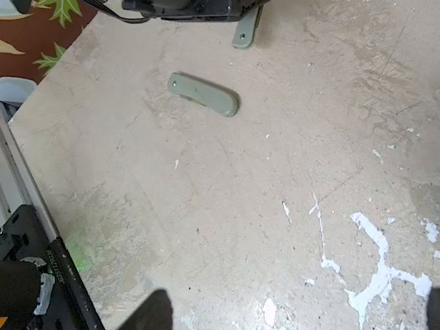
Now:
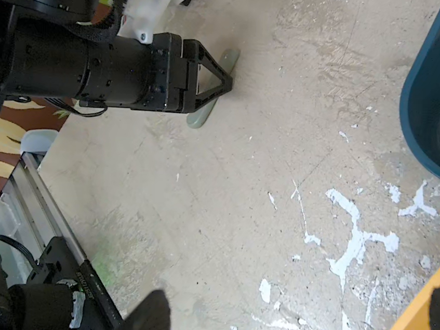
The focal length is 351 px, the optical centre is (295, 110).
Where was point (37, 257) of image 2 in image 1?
[0, 224]
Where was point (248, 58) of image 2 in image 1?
[272, 46]
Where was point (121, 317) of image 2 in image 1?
[96, 309]
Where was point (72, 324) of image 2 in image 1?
[37, 310]
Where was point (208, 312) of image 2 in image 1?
[199, 323]
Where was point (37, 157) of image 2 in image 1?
[9, 108]
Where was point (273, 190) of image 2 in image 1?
[289, 201]
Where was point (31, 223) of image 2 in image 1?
out of view
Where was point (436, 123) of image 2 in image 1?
out of view
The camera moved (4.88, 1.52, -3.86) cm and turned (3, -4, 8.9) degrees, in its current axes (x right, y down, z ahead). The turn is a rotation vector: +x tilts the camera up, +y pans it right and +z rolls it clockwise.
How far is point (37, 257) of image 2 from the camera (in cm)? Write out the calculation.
In image 1: (0, 224)
Lens distortion: small, but non-square pixels can throw off triangulation
Depth ≈ 47.9 cm
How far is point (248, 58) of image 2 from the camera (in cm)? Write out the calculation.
In image 1: (272, 46)
Lens distortion: small
Without the rotation = (272, 46) rotated by (-3, 4, -8.9) degrees = (288, 67)
Parallax in x = 288 - 248 = 40 px
Pixels from centre = 288 - 295 = -7 px
Depth = (focal length · move right - pixels from centre · move ahead) / parallax = (351 · 4.88 - (-7) · (-3.86)) / 40 = (1712.88 - 27.02) / 40 = 1685.86 / 40 = 42.1 cm
